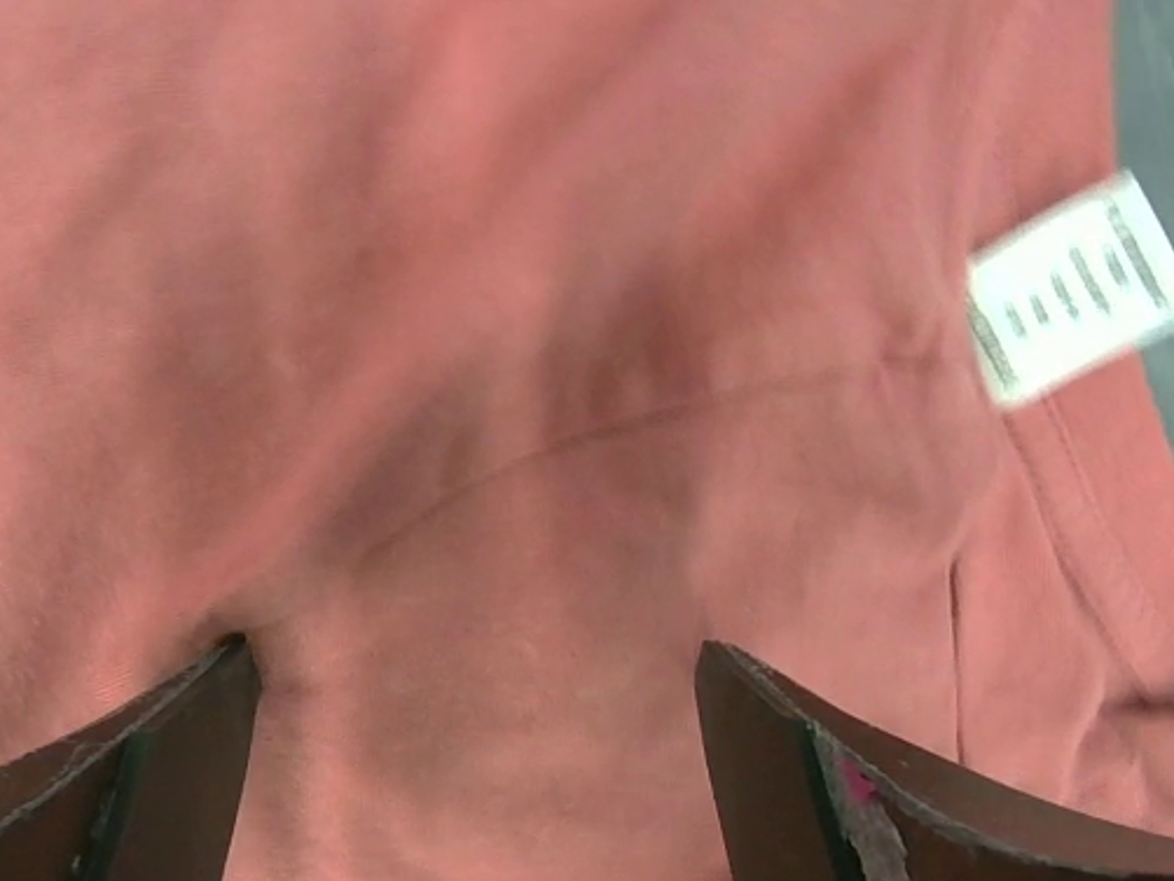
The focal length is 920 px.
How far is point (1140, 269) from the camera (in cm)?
16.4
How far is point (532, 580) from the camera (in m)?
0.157
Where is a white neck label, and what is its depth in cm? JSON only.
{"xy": [1079, 288], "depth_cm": 16.3}
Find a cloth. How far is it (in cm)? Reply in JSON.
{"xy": [445, 328], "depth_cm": 14.7}
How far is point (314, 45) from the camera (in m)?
0.138
